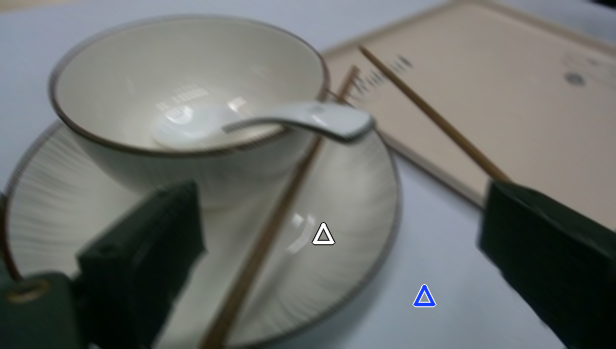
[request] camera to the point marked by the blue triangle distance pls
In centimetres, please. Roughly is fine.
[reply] Looks like 16 cm.
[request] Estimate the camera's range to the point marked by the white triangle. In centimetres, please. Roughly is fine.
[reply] Roughly 17 cm.
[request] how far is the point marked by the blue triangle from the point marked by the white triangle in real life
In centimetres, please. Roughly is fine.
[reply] I get 6 cm.
